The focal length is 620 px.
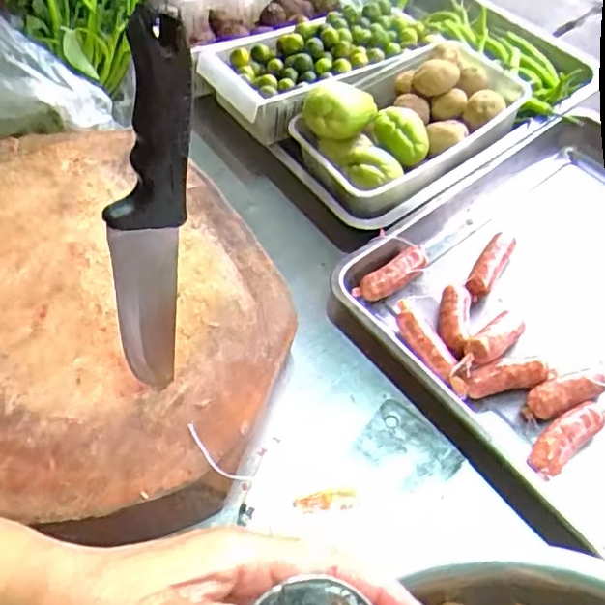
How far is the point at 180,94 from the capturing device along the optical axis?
0.327 metres

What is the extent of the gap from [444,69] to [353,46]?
13.2 centimetres

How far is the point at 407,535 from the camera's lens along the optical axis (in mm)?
535

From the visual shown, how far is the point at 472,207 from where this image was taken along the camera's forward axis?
704mm

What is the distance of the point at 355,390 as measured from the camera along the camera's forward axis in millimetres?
610

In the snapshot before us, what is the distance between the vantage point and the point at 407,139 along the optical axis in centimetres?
66.6

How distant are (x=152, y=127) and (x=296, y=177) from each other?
1.374 feet

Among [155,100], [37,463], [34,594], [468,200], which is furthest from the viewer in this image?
[468,200]

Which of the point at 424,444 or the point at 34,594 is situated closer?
the point at 34,594

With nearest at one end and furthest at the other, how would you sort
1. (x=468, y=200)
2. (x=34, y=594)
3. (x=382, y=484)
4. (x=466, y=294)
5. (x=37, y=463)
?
(x=34, y=594)
(x=37, y=463)
(x=382, y=484)
(x=466, y=294)
(x=468, y=200)

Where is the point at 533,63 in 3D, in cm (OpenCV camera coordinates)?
(29.3, -30.3, 78.5)

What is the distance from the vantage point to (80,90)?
2.298 ft

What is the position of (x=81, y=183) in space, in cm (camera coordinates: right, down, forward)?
(-23.6, -12.8, 66.3)

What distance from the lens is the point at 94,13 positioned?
2.322 feet

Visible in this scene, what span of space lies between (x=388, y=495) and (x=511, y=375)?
0.521ft

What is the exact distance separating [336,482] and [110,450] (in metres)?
0.197

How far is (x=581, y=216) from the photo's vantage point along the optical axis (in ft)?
2.428

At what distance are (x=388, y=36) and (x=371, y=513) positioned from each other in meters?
0.580

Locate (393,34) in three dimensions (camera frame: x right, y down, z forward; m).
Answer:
(0.117, -0.344, 0.796)

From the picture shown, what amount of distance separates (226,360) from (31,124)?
16.85 inches

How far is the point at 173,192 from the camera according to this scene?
37.3 centimetres

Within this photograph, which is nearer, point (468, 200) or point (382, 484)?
point (382, 484)

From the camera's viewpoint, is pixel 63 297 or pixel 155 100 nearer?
pixel 155 100
